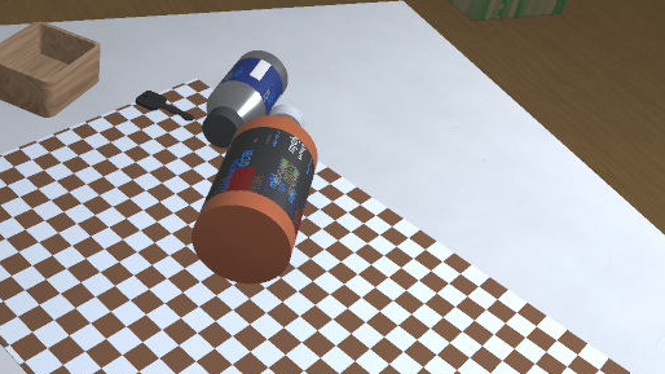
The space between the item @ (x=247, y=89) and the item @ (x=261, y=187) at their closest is 0.5 centimeters.
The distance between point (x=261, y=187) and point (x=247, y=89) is 14.3 centimeters.
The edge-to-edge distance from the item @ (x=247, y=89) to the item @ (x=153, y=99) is 1.7 centimeters.
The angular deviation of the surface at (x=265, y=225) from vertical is 0°.
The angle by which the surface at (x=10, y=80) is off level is 90°.
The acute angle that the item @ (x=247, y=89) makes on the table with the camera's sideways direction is 74°.
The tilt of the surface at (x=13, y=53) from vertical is 0°.
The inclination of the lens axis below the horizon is 37°.
